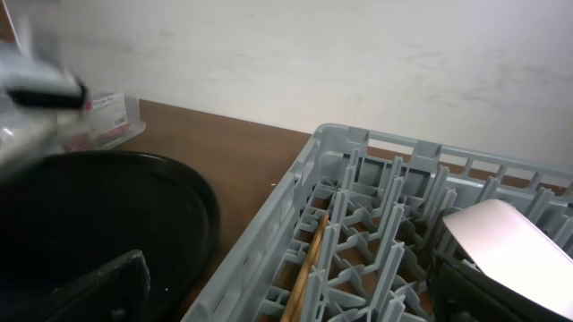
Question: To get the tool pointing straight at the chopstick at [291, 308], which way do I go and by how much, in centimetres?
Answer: Right: 0.6 centimeters and down: 14.7 centimeters

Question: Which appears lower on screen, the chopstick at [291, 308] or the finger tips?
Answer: The chopstick at [291, 308]

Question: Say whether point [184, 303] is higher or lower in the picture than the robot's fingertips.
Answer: Lower

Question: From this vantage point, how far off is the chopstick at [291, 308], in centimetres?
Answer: 24.7 centimeters

